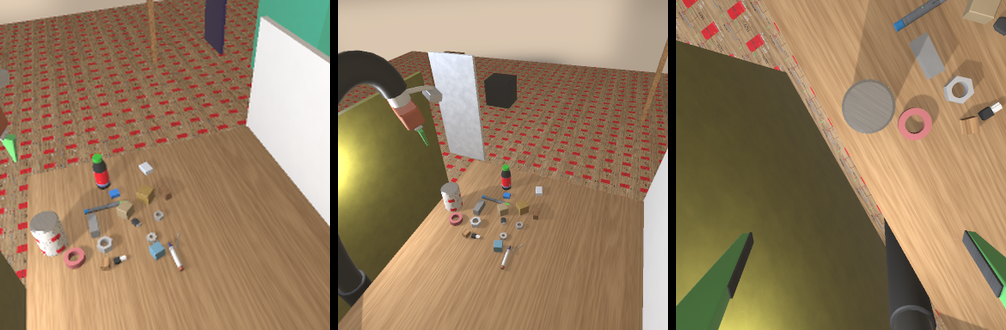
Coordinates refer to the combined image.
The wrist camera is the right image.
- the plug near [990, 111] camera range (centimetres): 44.9
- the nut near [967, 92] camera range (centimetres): 44.3
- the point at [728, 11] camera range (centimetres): 126.9
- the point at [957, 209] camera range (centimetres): 50.5
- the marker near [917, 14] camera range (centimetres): 42.8
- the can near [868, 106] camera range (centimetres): 37.5
